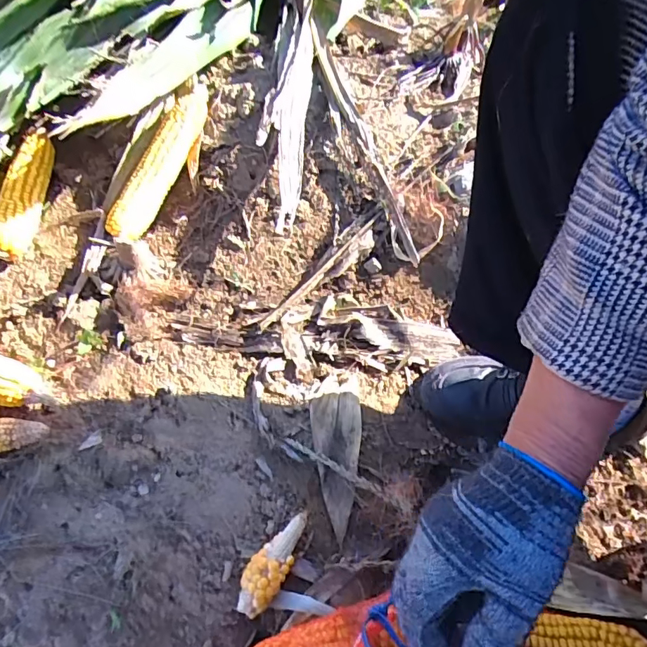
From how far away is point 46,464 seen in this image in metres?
0.53

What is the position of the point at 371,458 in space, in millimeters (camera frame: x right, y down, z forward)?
(55, 153, 556)

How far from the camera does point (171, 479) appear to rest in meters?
0.53

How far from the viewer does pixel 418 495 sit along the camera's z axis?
0.52 m

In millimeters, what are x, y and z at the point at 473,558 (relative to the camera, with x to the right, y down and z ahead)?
(85, 133, 278)

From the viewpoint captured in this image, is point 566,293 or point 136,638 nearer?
point 566,293

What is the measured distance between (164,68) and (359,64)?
12.82 inches

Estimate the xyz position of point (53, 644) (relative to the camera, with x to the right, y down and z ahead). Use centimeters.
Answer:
(-24.9, 29.6, 45.1)

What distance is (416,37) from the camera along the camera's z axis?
884 millimetres

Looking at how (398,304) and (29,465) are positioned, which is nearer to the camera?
(29,465)

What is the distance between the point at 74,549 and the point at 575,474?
46.4 cm

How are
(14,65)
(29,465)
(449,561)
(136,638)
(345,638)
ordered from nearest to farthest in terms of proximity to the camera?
(449,561), (345,638), (136,638), (29,465), (14,65)

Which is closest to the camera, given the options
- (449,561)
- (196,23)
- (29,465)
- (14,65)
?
(449,561)

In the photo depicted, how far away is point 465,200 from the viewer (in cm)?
63.4

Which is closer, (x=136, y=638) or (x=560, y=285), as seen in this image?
(x=560, y=285)

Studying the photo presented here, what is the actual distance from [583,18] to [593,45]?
0.63 inches

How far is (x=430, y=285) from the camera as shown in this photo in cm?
64.8

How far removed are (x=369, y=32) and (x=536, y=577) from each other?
821 millimetres

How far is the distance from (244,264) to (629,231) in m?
0.49

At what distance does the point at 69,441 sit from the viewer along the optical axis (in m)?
0.54

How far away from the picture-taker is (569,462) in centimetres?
28.8

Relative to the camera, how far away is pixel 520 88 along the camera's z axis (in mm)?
315

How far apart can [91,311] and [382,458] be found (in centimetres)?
39.2
